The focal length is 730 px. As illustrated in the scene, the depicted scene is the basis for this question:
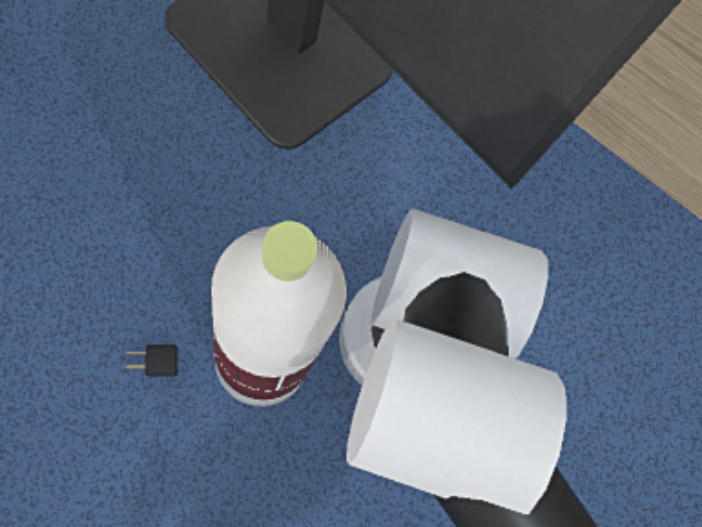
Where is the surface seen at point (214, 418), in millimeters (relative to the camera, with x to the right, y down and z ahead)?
(-127, 144, 664)

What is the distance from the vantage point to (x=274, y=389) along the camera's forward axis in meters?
0.587

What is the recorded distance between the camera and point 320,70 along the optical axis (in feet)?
2.600

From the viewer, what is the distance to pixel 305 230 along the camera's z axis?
1.327 ft

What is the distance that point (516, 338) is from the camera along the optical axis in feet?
1.695

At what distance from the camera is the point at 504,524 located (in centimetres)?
41.8

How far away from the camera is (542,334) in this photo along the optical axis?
74.6 centimetres

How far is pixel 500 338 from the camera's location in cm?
47.4

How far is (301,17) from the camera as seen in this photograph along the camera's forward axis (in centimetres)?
74.2

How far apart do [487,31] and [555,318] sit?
1.061ft

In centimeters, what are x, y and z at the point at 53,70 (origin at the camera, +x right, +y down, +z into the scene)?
(-31.7, -20.7, 75.2)

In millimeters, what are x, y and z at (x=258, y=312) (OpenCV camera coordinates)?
(-56, 30, 436)

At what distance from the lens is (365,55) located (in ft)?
2.650
